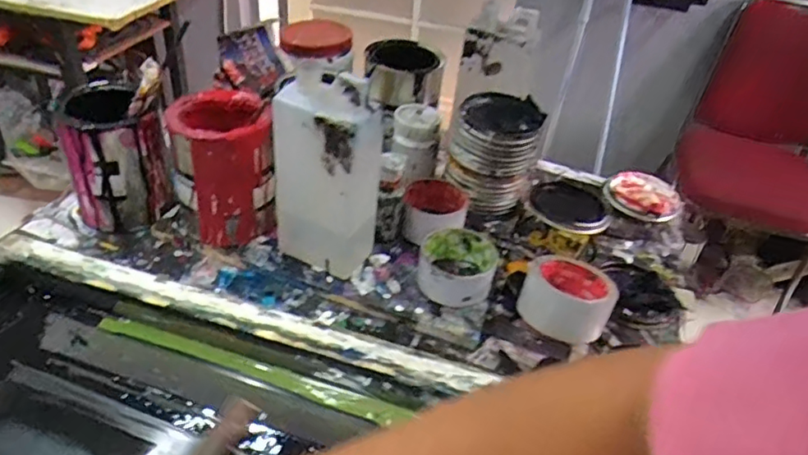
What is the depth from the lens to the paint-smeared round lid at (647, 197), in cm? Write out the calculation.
Edge pixels: (606, 181), (680, 211)
Actual size across the line of sight ≈ 11.6 cm
Size in pixels = √((680 - 606)² + (211 - 181)²) = 80 px
Focal length ≈ 570 px
Depth = focal length · actual size / size in pixels = 570 · 11.6 / 80 = 82.7 cm
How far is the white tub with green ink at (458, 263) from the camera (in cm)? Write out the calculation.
Edge pixels: (417, 266), (497, 266)
Actual size across the line of sight ≈ 9.0 cm
Size in pixels = 497 - 417 = 80 px
Depth = focal length · actual size / size in pixels = 570 · 9.0 / 80 = 64.1 cm
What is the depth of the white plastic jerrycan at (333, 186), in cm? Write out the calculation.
Edge pixels: (325, 71), (332, 275)
Actual size across the line of sight ≈ 21.3 cm
Size in pixels = √((332 - 325)² + (275 - 71)²) = 204 px
Depth = focal length · actual size / size in pixels = 570 · 21.3 / 204 = 59.5 cm
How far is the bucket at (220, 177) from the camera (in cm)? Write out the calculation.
Edge pixels: (209, 88), (245, 244)
Actual size across the line of sight ≈ 18.1 cm
Size in pixels = √((245 - 209)² + (244 - 88)²) = 160 px
Depth = focal length · actual size / size in pixels = 570 · 18.1 / 160 = 64.5 cm
